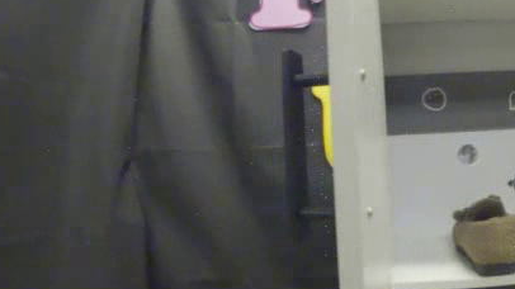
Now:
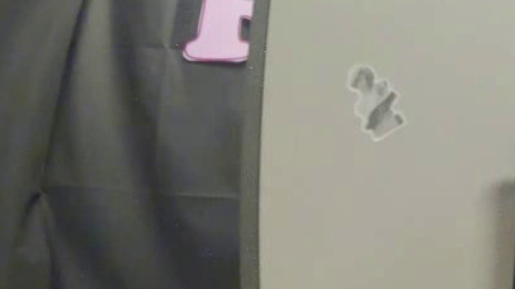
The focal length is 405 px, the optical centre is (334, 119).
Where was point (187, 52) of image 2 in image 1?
[252, 23]
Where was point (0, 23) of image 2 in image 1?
[71, 8]
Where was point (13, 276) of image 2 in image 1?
[104, 246]
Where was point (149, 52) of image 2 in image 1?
[217, 26]
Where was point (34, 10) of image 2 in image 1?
out of view
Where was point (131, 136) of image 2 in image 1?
[212, 103]
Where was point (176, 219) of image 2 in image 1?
[262, 177]
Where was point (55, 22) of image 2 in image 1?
[122, 3]
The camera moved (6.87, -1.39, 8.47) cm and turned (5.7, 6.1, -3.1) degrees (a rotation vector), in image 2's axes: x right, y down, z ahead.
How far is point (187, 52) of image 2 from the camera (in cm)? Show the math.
Match in image 1: (252, 23)
Lens distortion: too large to triangulate
Depth ~ 100.0 cm
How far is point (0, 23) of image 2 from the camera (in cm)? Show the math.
Match in image 1: (71, 8)
Lens distortion: too large to triangulate
Depth ~ 70.8 cm
